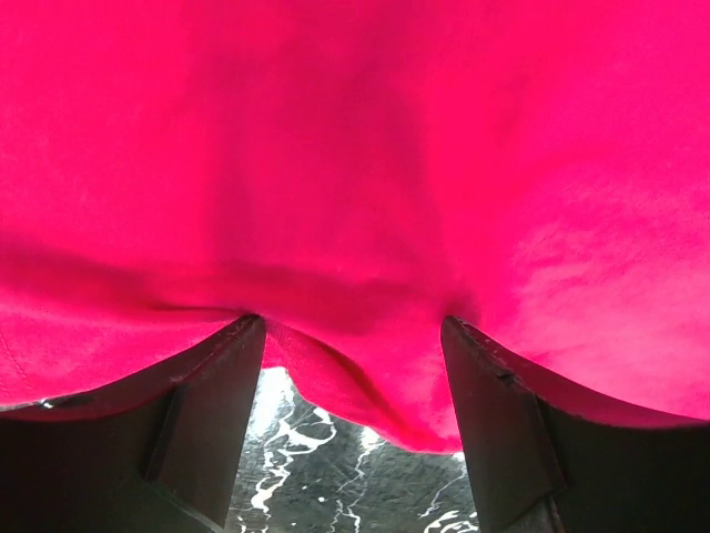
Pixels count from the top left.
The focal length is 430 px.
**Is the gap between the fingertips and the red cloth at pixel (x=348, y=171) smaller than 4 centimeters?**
no

